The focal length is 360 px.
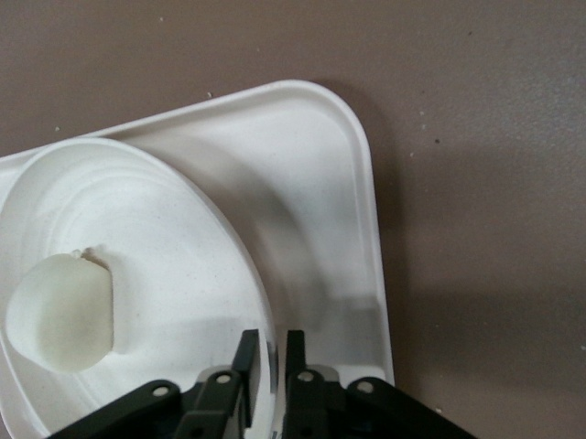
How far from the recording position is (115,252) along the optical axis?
8.08 inches

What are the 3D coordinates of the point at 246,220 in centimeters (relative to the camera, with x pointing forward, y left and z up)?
(17.0, 2.3, 0.0)

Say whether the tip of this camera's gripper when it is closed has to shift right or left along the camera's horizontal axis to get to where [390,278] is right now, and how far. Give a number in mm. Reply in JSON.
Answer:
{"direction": "right", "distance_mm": 51}

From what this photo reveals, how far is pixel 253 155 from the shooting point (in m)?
0.163

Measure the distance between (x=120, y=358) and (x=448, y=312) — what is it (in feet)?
0.636

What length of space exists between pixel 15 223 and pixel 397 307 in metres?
0.226

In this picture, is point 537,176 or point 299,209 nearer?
point 537,176

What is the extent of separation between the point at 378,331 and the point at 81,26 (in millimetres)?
229

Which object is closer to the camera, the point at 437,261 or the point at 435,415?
the point at 435,415

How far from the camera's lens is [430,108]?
0.134 metres

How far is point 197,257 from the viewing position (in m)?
0.183

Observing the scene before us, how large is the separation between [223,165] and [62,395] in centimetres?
19.8

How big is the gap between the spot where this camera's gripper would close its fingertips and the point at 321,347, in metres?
0.023

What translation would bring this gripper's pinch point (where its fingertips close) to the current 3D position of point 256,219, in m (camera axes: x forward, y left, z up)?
(0.004, 0.007, 0.061)

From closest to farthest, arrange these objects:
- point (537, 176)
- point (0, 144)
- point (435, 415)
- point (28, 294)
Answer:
point (435, 415) → point (537, 176) → point (28, 294) → point (0, 144)

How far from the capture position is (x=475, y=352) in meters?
0.141

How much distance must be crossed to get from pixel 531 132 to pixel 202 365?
187 millimetres

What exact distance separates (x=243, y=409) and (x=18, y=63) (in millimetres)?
254

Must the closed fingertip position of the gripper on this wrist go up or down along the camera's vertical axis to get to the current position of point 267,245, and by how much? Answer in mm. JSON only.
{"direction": "up", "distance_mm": 48}

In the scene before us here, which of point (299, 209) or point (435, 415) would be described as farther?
point (299, 209)

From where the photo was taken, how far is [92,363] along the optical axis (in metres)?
0.206

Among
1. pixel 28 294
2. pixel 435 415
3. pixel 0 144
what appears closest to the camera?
pixel 435 415

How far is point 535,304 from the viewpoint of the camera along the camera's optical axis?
0.130m

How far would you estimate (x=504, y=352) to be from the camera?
0.137 meters

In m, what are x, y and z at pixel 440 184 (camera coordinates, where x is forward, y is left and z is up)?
(0.137, -0.056, 0.014)

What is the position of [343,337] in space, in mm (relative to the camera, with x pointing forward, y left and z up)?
(159, -22, -52)

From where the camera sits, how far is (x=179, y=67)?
177 mm
